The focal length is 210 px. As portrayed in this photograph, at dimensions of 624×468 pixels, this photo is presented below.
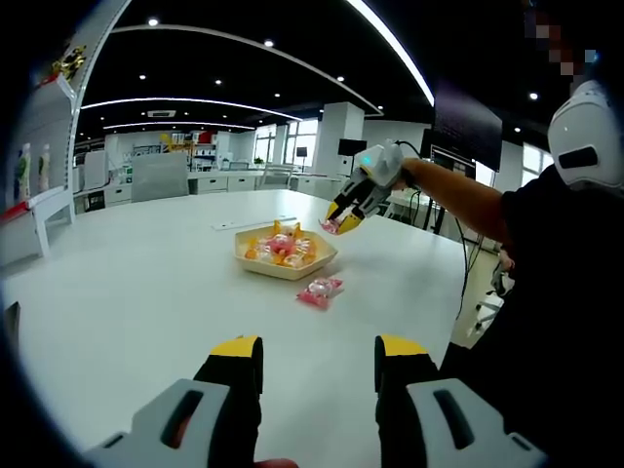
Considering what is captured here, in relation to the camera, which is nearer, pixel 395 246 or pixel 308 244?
pixel 308 244

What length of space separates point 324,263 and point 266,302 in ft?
0.467

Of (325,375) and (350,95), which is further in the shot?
(350,95)

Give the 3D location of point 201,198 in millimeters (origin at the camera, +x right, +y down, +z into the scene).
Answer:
(-579, -196, 890)

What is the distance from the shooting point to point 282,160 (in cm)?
571.7

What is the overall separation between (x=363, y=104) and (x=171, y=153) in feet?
14.452

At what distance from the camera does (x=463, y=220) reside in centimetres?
33.4

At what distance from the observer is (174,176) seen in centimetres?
116.2

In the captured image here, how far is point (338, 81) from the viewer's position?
2.931 m

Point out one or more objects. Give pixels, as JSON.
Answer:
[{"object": "bowl", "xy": [286, 261]}]

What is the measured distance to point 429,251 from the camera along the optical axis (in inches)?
22.54

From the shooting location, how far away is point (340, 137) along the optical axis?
162.28 inches

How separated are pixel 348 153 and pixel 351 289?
4006mm

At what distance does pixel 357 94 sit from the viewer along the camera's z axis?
3.421 m

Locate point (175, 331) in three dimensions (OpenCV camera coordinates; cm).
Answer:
(-17.3, 11.2, 18.5)

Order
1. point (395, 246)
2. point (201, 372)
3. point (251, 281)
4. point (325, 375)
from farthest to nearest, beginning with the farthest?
point (395, 246)
point (251, 281)
point (325, 375)
point (201, 372)

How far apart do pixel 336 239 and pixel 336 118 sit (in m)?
4.462

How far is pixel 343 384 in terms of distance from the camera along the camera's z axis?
6.53 inches
